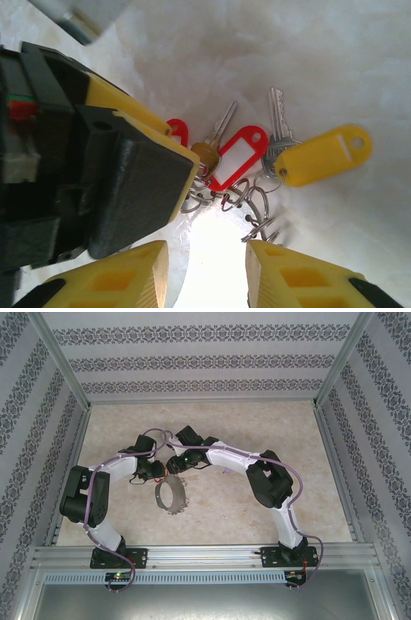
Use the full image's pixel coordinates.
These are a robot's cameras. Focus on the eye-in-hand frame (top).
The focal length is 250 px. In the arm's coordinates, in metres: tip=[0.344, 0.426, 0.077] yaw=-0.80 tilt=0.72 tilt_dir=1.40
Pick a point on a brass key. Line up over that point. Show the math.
Brass key: at (207, 154)
Where the gripper would land: (256, 227)
Offset right in the image ≈ -0.027 m
Offset up in the image ≈ 0.044 m
Image right, in the arm's axes = (cos(yaw), sin(yaw)) = (cos(-0.80), sin(-0.80)) = (0.697, -0.717)
Image up, in the arm's axes = (-sin(yaw), cos(yaw)) = (0.717, 0.697)
Move = offset right × image right + offset up × image up = -0.027 × (0.697, -0.717) + 0.044 × (0.717, 0.697) = (0.013, 0.050) m
Target = tip + move = (0.344, 0.426) + (0.013, 0.050) = (0.357, 0.476) m
Distance to move = √(0.013² + 0.050²) = 0.052 m
Lined up to begin with (within 0.02 m)? 0.052 ≥ 0.02, so no
